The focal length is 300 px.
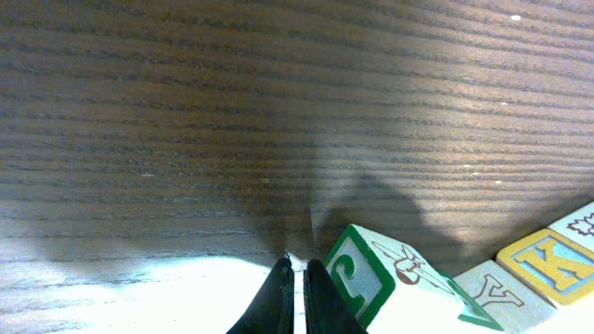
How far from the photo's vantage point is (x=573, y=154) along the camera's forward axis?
126mm

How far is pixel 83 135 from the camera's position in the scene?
2.73 inches

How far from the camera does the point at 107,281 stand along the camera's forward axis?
0.085 meters

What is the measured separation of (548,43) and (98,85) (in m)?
0.134

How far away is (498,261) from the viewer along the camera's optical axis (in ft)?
0.434

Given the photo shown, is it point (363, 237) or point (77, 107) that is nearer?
point (77, 107)

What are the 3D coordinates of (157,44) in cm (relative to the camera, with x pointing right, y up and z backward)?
(-3.2, 2.7, -6.7)

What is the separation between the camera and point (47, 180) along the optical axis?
7.1 cm

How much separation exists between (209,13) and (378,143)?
5.9cm

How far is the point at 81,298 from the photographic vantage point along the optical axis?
0.085m

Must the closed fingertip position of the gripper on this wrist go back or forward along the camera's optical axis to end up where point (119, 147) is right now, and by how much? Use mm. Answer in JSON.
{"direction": "back", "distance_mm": 23}

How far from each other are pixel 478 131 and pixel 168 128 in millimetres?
100

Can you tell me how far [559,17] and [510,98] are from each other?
2.8 centimetres

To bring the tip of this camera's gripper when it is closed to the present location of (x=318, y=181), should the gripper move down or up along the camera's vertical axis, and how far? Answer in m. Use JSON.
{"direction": "up", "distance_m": 0.030}

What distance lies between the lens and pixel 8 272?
7.6 cm

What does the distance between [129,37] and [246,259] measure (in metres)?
0.069

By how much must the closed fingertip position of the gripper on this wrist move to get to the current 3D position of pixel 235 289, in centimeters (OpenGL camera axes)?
(-2.0, -0.7, -0.4)

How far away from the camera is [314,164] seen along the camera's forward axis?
9.0 centimetres

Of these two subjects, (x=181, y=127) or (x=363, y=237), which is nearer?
(x=181, y=127)

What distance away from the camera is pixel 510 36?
9.4cm

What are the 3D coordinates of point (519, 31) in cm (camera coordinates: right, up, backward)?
(6.9, 4.3, -9.4)

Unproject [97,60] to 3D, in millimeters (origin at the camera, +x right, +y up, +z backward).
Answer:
(-44, 23, -65)

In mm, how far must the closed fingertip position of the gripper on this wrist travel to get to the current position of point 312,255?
11

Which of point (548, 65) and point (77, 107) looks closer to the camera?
point (77, 107)

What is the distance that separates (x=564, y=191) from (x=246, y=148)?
14.5 centimetres
